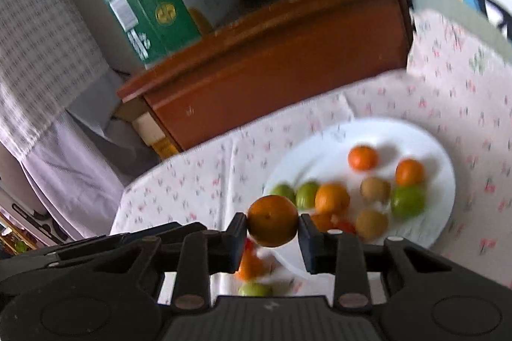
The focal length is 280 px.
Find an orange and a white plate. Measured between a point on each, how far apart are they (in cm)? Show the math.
Orange: at (273, 217), depth ≈ 13.5 cm
White plate: at (321, 158), depth ≈ 33.1 cm
Offset in the image plane ≈ 6.5 cm
Depth offset = 33.1 − 13.5 = 19.6 cm
Distance = √(offset in the image plane² + depth offset²) = √(6.5² + 19.6²) = 20.6 cm
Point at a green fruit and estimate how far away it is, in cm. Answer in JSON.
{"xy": [408, 200], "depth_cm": 21.6}
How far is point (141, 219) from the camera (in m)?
0.41
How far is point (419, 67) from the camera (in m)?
0.36
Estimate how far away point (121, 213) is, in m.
0.45
